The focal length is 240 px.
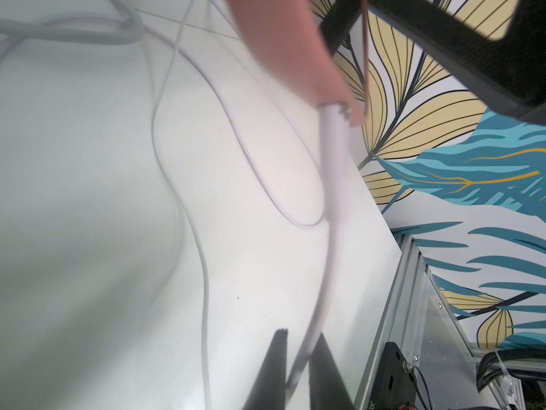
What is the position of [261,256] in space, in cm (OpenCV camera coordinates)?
(-1.0, 4.4, 22.2)

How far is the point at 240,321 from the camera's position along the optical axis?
0.193m

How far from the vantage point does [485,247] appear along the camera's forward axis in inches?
14.94

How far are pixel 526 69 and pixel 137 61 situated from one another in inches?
9.34

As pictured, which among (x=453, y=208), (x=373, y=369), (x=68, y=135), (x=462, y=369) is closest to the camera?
(x=68, y=135)

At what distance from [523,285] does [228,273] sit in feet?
1.653

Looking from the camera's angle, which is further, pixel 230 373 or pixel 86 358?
pixel 230 373

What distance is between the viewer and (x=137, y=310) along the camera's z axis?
0.156 meters

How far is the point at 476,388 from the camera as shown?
17.02 inches

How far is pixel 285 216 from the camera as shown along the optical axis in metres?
0.254

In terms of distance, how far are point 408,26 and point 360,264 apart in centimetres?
28.5

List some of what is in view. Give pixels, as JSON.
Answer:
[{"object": "plug", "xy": [330, 119]}]

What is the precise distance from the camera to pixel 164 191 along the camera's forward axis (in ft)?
0.608

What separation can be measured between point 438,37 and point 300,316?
0.221 metres

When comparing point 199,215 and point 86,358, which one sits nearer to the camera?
point 86,358

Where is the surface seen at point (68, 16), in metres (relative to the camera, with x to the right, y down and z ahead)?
(-0.142, -0.124, 0.181)

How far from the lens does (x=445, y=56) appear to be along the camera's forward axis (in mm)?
73

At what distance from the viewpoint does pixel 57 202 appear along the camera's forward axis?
149mm
